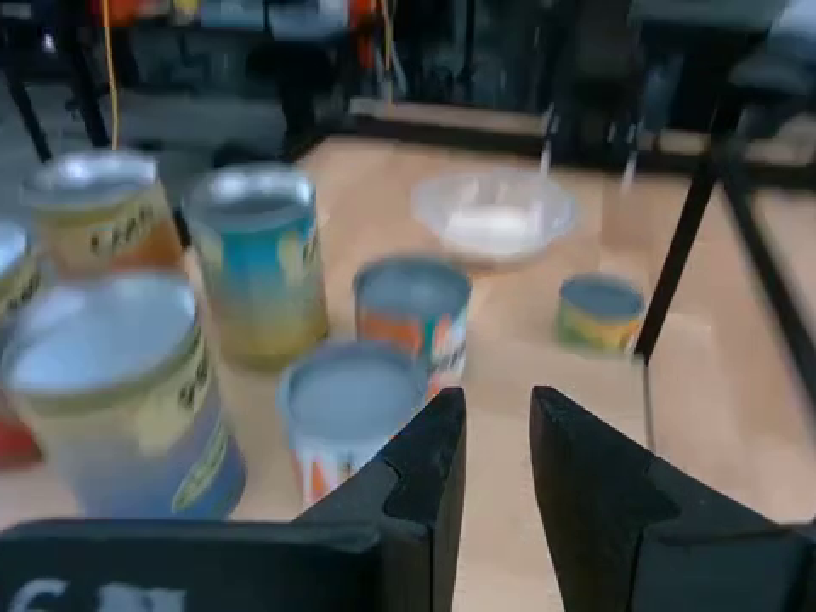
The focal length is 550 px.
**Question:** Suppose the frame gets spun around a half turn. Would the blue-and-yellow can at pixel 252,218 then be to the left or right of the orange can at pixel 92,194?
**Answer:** Left

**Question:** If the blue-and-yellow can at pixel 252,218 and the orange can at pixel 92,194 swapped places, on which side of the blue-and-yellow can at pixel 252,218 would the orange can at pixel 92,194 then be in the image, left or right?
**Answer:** Right

